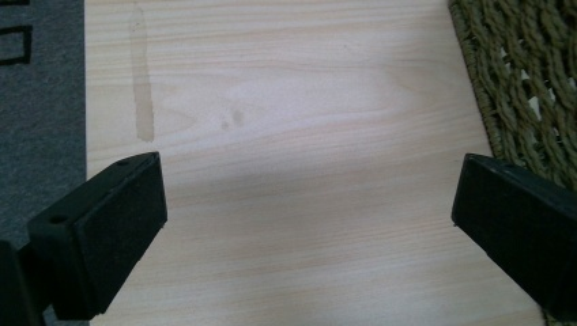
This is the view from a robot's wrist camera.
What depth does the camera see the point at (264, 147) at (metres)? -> approximately 0.169 meters
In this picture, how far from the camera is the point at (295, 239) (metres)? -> approximately 0.159 meters
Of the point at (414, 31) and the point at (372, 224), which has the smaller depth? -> the point at (372, 224)
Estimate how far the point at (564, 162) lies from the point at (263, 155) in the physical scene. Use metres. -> approximately 0.148 meters
